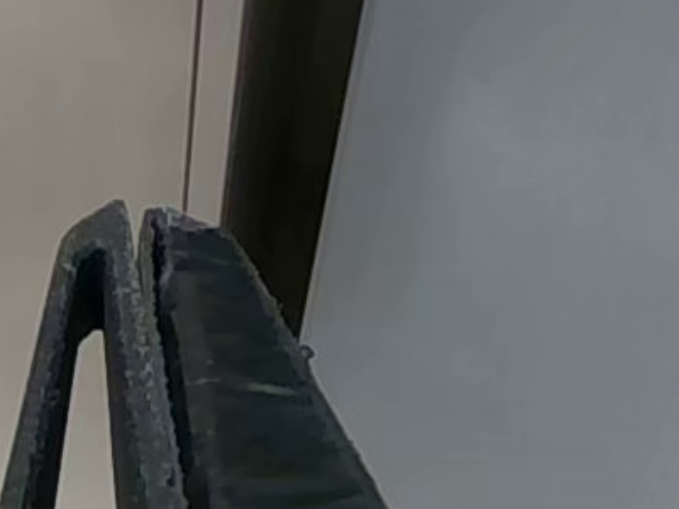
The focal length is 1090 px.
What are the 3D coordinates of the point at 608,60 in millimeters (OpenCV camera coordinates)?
(79, -60, 368)

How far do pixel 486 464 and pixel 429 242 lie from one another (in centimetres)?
13.3

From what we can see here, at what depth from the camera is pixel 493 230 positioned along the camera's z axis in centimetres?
42.1

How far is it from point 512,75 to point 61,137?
238 millimetres

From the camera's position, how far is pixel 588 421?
48.5 centimetres

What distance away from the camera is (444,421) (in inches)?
19.56

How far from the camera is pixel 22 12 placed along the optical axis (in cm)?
47.6

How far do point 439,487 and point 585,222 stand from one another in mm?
171

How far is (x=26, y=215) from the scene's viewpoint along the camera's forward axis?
0.56m

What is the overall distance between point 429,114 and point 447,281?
0.257 ft

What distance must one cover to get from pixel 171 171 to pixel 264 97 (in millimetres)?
60

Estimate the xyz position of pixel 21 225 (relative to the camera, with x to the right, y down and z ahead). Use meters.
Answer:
(-0.171, -0.016, 0.568)

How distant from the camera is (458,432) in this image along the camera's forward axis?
50.1cm

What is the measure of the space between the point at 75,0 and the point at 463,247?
19.7 centimetres

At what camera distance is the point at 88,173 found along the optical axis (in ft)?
1.76

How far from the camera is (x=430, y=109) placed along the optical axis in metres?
0.39

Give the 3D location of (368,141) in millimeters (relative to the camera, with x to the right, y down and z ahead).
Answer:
(8, -40, 399)

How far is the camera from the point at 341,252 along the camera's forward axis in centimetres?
43.9
